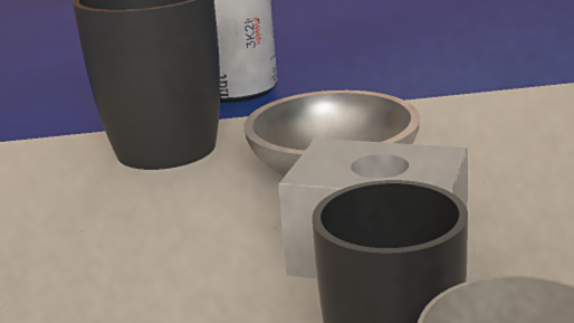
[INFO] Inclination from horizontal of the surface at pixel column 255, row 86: 90°
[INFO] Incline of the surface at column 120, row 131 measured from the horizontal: 80°
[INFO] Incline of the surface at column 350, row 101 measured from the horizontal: 76°
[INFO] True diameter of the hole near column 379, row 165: 2 cm
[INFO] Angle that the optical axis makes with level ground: 24°
